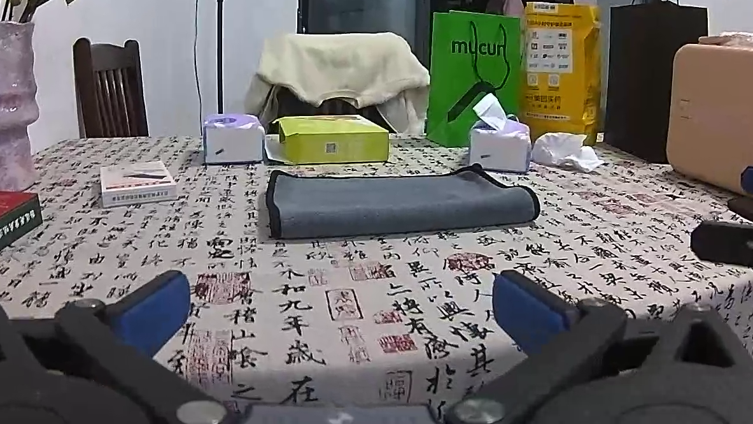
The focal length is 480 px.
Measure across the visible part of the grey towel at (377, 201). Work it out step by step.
Physical size ≈ 29.8 cm
Endpoints: (267, 204), (536, 197)
Size in the image = √((536 - 267)² + (204 - 197)²) = 269 px
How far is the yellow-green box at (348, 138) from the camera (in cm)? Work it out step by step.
Physical size ≈ 17.8 cm
Endpoints: (280, 140), (389, 137)
Size in the image = √((389 - 280)² + (140 - 137)²) = 109 px
Depth = focal length × physical size / size in the image = 480 × 17.8 / 109 = 78.4 cm
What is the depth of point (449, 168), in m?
0.75
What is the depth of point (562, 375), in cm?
6.6
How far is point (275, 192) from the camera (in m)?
0.55
